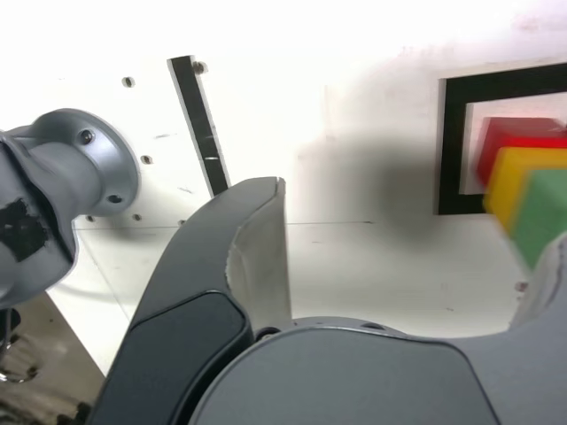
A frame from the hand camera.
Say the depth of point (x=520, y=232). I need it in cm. About 18.0 cm.
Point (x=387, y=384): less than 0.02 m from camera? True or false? False.
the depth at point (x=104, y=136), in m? About 0.294 m.
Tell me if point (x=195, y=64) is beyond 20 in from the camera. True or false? False.
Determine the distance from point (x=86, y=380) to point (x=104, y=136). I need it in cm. About 246.0 cm.
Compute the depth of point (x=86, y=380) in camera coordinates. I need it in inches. About 86.0 in.
